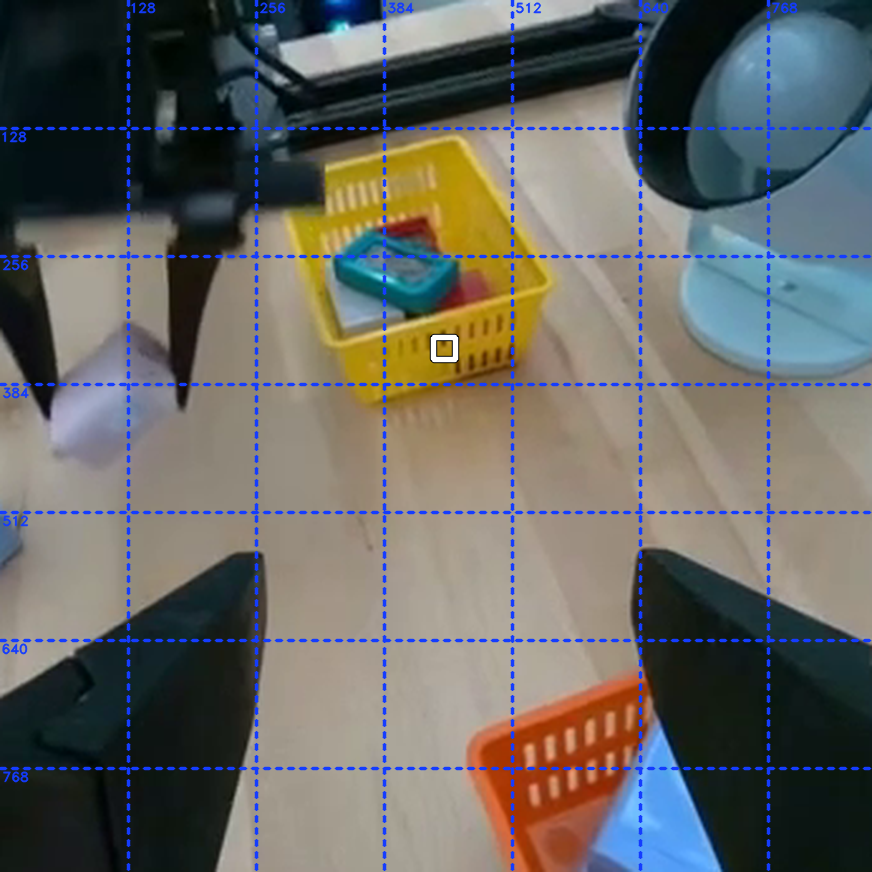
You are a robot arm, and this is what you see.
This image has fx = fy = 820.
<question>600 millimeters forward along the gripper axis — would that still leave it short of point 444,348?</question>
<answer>no</answer>
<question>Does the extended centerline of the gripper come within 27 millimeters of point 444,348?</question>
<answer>no</answer>
